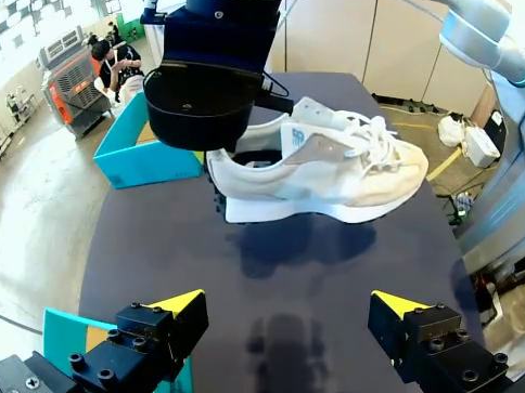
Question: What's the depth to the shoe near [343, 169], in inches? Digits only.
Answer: 9.2

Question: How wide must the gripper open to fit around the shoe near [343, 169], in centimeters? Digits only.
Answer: 12.9

